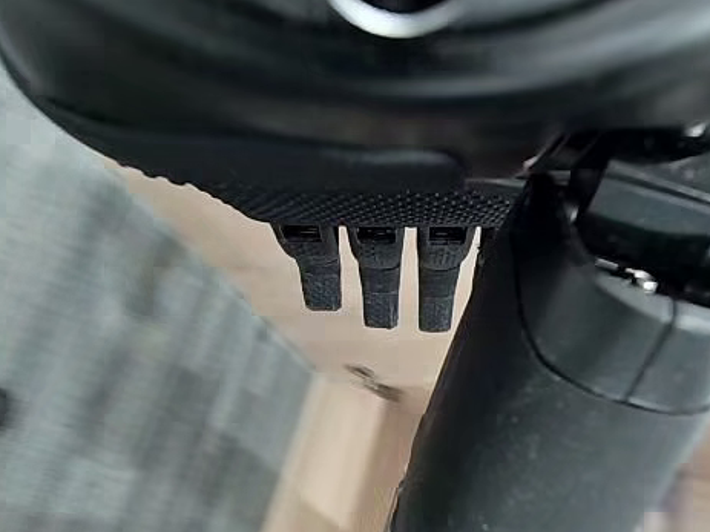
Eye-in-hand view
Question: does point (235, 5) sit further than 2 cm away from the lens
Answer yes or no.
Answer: Yes

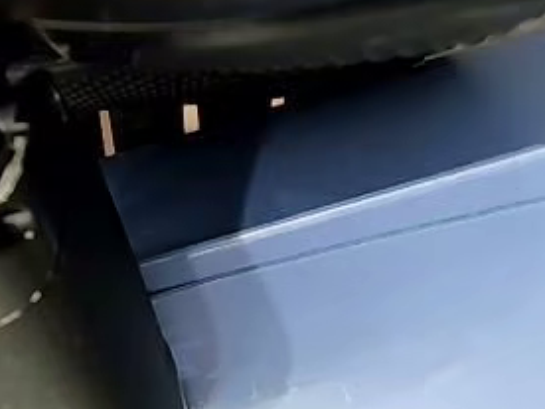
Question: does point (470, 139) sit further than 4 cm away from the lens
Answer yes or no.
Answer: Yes

